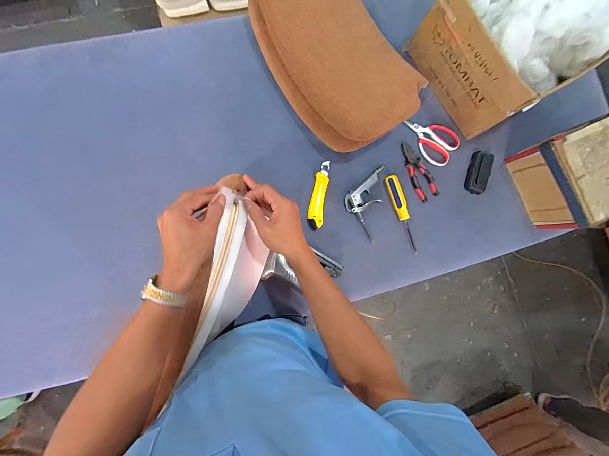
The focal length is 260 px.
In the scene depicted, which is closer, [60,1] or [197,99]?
[197,99]

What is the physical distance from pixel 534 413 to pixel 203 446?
59.35 inches

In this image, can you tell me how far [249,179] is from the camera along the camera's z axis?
0.437 meters

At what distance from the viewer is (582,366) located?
55.17 inches

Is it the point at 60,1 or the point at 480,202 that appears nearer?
the point at 480,202

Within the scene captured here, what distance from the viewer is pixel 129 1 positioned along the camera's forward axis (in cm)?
134.0

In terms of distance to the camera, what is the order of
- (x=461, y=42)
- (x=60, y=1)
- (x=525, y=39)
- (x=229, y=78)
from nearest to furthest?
(x=525, y=39) → (x=461, y=42) → (x=229, y=78) → (x=60, y=1)

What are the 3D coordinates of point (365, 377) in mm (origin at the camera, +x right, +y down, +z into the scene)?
(86, 213, 368)

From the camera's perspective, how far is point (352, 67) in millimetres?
545

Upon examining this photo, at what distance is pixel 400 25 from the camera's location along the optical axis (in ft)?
2.320

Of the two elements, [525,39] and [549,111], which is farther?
[549,111]

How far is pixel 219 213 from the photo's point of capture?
37.6 cm

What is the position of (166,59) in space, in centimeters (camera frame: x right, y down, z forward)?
(-32.8, -40.2, 61.6)

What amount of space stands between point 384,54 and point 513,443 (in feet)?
5.093

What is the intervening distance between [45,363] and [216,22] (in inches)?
35.59

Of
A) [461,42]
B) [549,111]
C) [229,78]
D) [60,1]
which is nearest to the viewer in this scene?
[461,42]

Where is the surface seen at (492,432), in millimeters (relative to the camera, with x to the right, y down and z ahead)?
(833, 905, 1144)

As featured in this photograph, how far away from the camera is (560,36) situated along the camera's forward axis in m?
0.493

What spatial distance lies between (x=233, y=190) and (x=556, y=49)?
71.7 cm

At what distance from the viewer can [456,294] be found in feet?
4.745

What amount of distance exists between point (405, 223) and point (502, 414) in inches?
46.48

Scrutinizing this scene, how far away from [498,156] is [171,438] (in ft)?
2.816

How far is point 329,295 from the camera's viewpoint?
1.292ft
